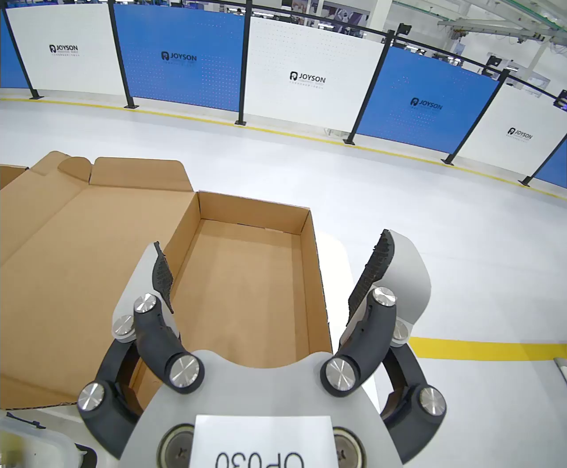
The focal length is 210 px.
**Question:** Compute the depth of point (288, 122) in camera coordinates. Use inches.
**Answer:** approximately 109 in

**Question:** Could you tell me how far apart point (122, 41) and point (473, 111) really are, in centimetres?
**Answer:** approximately 412 cm

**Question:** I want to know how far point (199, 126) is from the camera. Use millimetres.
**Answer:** approximately 2492 mm

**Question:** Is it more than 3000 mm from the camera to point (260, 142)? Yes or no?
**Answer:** no

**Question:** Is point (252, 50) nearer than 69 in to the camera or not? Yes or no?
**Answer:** no

